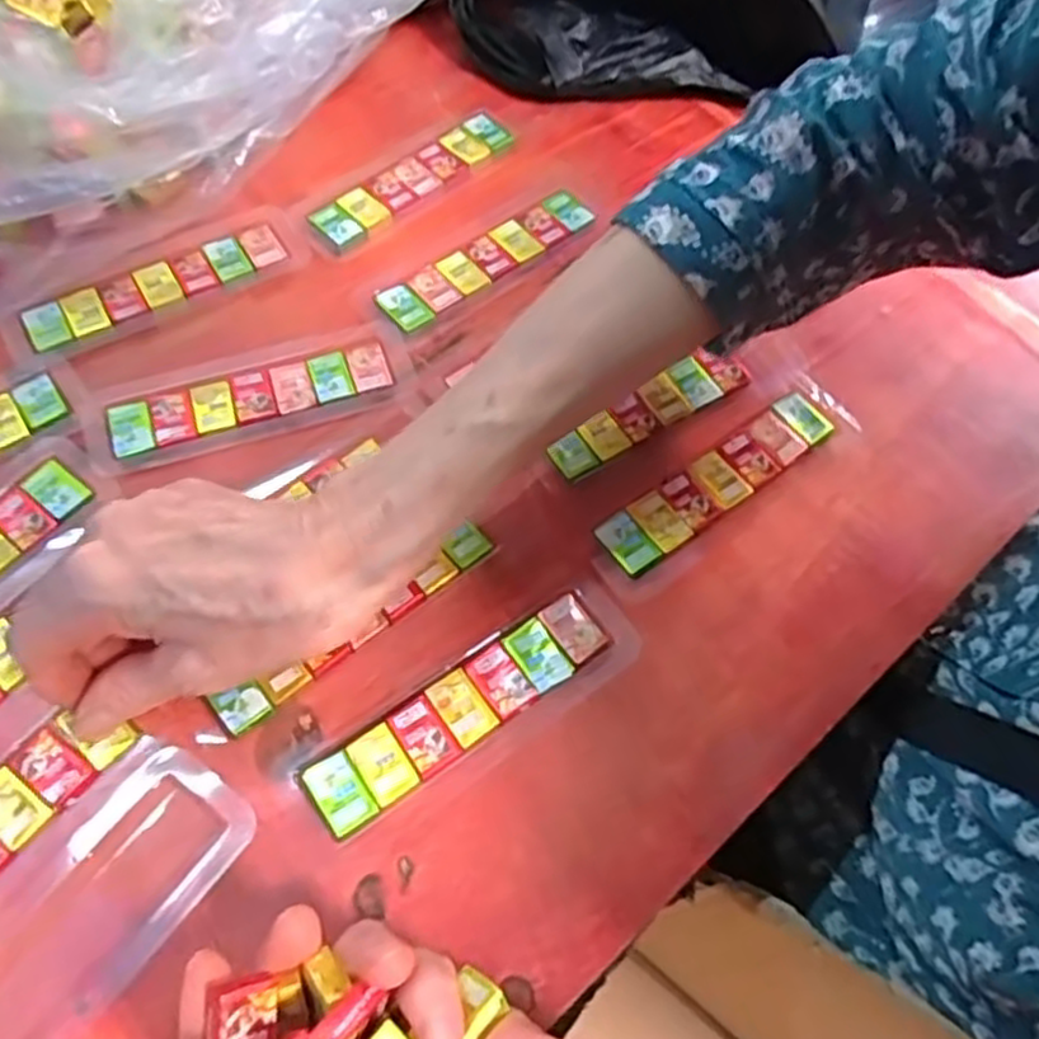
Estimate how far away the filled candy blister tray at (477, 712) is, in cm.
31.1
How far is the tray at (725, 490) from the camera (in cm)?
35.8
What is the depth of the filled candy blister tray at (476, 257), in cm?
41.3
